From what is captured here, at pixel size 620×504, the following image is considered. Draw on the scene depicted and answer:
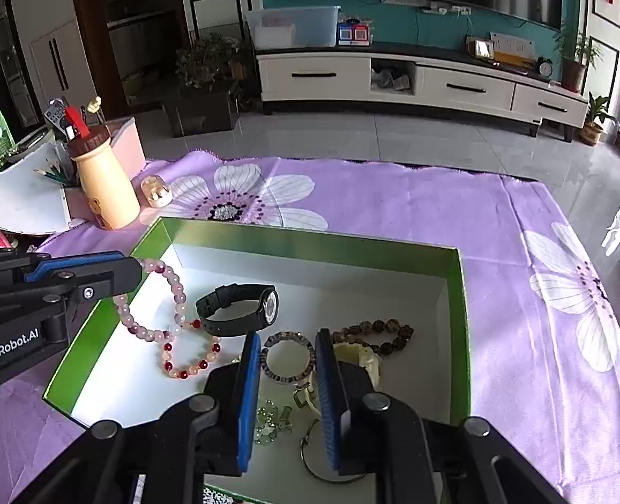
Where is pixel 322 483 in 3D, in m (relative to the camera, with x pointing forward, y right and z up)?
(0.193, 0.012, -0.164)

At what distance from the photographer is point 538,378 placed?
9.23 inches

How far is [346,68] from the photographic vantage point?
5.116ft

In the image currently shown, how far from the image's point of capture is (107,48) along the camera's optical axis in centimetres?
192.9

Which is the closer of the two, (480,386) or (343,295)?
(480,386)

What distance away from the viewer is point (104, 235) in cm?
40.7

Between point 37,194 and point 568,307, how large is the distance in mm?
739

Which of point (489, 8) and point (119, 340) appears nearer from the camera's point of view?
point (119, 340)

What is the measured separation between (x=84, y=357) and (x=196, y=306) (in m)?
0.113

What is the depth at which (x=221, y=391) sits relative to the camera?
0.080m

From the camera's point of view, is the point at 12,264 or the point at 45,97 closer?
the point at 12,264

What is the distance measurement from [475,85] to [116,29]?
297.2 centimetres

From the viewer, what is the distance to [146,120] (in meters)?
2.043

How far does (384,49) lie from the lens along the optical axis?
1512mm

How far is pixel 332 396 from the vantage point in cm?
7.8

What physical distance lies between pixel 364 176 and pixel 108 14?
3.704 metres

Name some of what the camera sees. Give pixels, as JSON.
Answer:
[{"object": "shiny ring bracelet", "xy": [287, 358]}, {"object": "pink bead bracelet", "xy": [157, 300]}]

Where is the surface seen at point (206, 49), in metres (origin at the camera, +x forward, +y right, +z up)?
(1.606, -0.592, 1.195)
